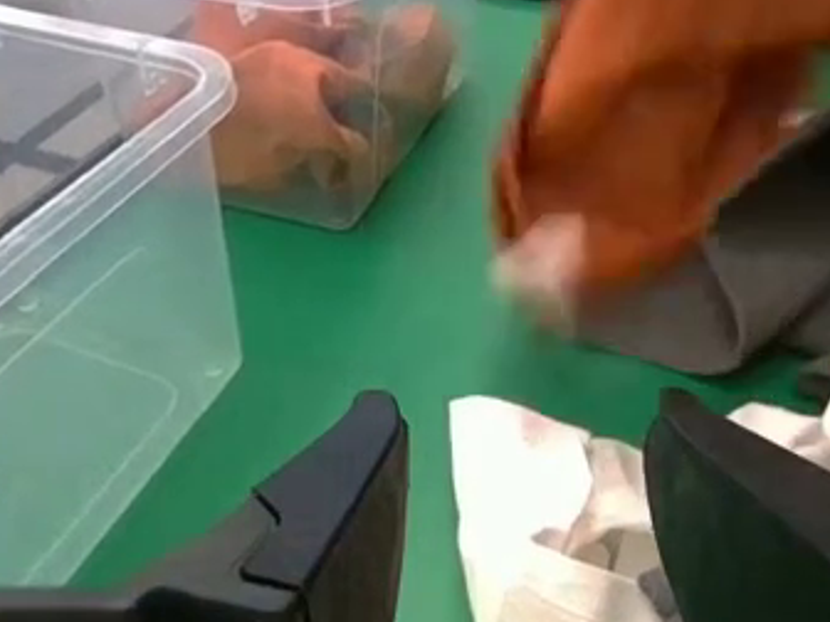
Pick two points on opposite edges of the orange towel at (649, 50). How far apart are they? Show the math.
Actual span ≈ 11.2 cm
Opposite edges: (558, 15), (791, 106)
Apparent span = √((791 − 558)² + (106 − 15)²) = 250 px
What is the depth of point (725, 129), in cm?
35.3
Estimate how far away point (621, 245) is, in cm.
37.9
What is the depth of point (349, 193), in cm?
46.1
